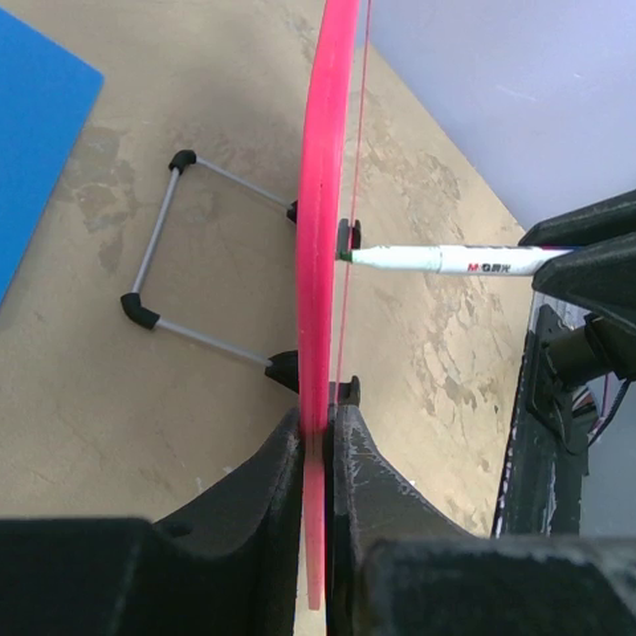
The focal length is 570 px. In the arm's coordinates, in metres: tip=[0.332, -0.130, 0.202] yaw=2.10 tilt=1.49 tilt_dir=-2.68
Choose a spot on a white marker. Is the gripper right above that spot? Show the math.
White marker: at (444, 259)
Going straight down, the gripper lands at: (78, 561)
Gap right in the image: about 0.031 m
Gap up in the image: about 0.061 m
Image right, in the arm's axes = (cos(yaw), sin(yaw)) = (cos(2.10), sin(2.10)) = (-0.505, 0.863)
Image up, in the arm's axes = (-sin(yaw), cos(yaw)) = (-0.863, -0.505)
Move = gap right * image right + gap up * image up = 0.031 * (-0.505, 0.863) + 0.061 * (-0.863, -0.505) = (-0.068, -0.004) m
Target = tip + move = (0.332, -0.130) + (-0.068, -0.004) = (0.264, -0.134) m
Length of the move = sqrt((-0.068)^2 + (-0.004)^2) = 0.068 m
Lined up (within 0.02 m)? 0.068 >= 0.02, so no
